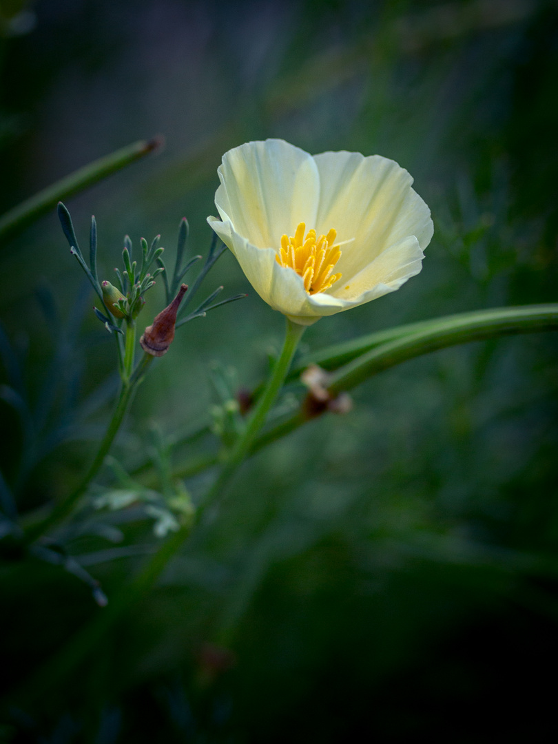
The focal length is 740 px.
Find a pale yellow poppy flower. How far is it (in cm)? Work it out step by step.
Location: (319, 226)
Edge pixels: (216, 199), (421, 253)
Span in pixels = √((421 − 216)² + (253 − 199)²) = 212 px
Physical span ≈ 4.9 cm
Depth = focal length × physical span ÷ span in pixels = 740 × 4.9 ÷ 212 = 17.1 cm
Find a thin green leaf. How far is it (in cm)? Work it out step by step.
Location: (204, 270)
Edge pixels: (179, 315), (222, 242)
Span in pixels = √((222 − 179)² + (315 − 242)²) = 85 px
Physical span ≈ 1.8 cm
Depth = focal length × physical span ÷ span in pixels = 740 × 1.8 ÷ 85 = 15.7 cm
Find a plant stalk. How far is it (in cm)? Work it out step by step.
Location: (98, 457)
Edge pixels: (28, 543), (151, 357)
Span in pixels = √((151 − 28)² + (543 − 357)²) = 223 px
Physical span ≈ 5.0 cm
Depth = focal length × physical span ÷ span in pixels = 740 × 5.0 ÷ 223 = 16.6 cm
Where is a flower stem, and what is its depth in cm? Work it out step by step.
Location: (173, 542)
Edge pixels: (30, 697), (301, 328)
Span in pixels = √((301 − 30)² + (697 − 328)²) = 458 px
Physical span ≈ 12.4 cm
Depth = focal length × physical span ÷ span in pixels = 740 × 12.4 ÷ 458 = 20.0 cm
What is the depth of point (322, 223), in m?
0.182
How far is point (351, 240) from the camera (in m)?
0.174
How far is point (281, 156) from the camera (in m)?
0.170
